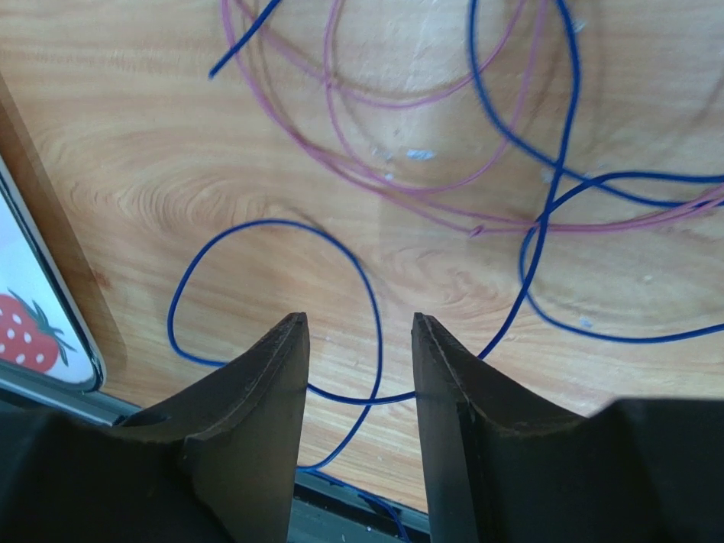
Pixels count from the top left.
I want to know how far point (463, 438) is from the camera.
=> Around 70 mm.
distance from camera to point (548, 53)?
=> About 124 mm from the camera.
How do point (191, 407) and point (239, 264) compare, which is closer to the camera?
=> Point (191, 407).
